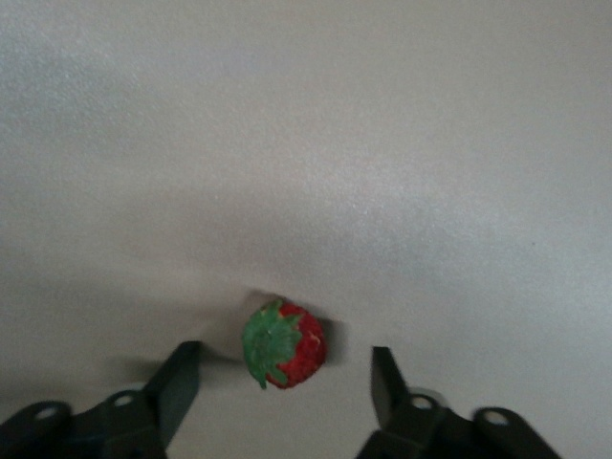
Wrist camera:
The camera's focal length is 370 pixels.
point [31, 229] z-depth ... 123 mm.
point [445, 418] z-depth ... 106 mm.
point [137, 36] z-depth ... 121 mm.
